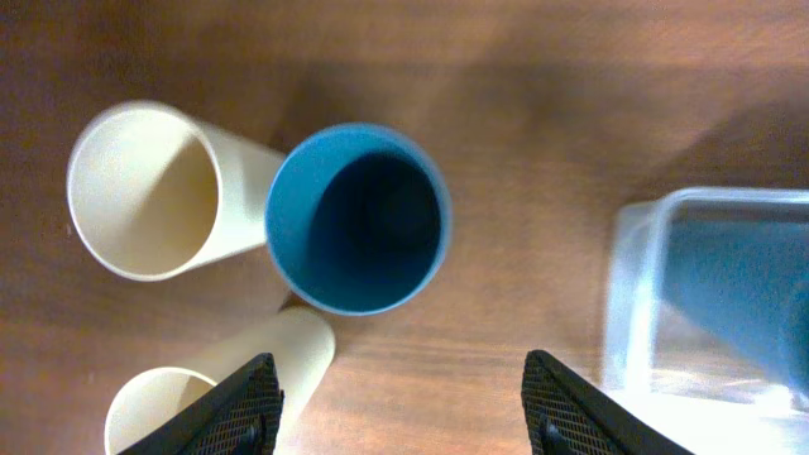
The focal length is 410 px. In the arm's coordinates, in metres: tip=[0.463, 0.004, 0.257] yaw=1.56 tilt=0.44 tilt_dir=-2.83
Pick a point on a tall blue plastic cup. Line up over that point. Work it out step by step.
Tall blue plastic cup: pixel (737, 263)
Spot straight below the gripper: (450, 254)
Error right in the image ≈ 0.159 m
Error up in the image ≈ 0.011 m (measured parallel to the ground, though from here the point appears below the landing spot)
Image right, in the arm's axes = (cos(yaw), sin(yaw)) = (cos(1.56), sin(1.56)) = (0.011, 1.000)
Image up, in the arm's axes = (-sin(yaw), cos(yaw)) = (-1.000, 0.011)
Move = error right × image right + error up × image up = 0.159 × (0.011, 1.000) + 0.011 × (-1.000, 0.011) = (-0.009, 0.159) m
New position = tip + move = (0.463, 0.004) + (-0.009, 0.159) = (0.454, 0.163) m
Distance to move = √((-0.009)² + 0.159²) = 0.159 m
Lined up to begin with (within 0.02 m)? 0.159 ≥ 0.02, so no
